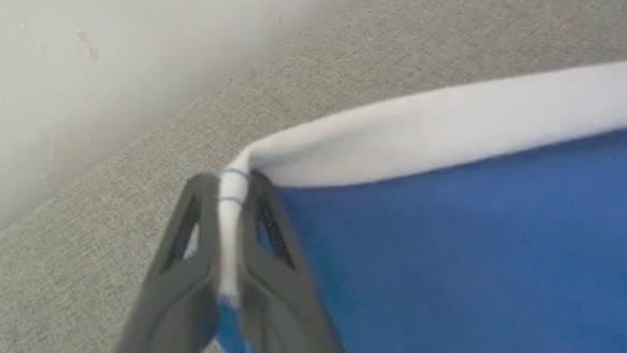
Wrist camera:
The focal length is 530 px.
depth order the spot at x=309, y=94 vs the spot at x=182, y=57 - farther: spot at x=182, y=57
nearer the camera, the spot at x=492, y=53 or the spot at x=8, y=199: spot at x=492, y=53
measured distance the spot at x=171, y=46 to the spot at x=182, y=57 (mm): 13
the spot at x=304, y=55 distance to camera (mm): 253
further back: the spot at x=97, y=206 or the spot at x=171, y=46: spot at x=171, y=46
